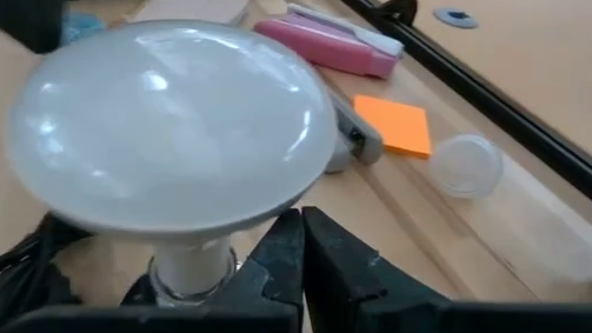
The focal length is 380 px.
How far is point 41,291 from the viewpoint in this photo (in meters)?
0.217

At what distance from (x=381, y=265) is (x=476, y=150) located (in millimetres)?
285

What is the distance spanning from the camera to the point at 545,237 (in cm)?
33.0

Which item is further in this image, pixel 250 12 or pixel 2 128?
pixel 250 12

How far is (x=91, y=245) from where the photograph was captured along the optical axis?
251mm

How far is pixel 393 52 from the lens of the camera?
1.452 feet

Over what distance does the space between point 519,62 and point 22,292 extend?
0.631 metres

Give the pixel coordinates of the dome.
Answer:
(267, 208)

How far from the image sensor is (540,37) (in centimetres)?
64.4

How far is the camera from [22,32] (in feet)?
0.403

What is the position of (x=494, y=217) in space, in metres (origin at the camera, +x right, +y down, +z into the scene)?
(0.168, 0.043, 0.336)

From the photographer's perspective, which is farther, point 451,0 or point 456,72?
point 451,0

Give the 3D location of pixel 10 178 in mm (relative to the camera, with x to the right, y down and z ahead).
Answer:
(-219, 9, 275)

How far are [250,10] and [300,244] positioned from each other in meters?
0.518

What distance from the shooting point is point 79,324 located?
0.108 ft

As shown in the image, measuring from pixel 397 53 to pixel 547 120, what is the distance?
0.644ft

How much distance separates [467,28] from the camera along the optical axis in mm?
620

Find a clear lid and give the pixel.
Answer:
(466,165)

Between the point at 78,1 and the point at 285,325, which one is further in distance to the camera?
the point at 78,1
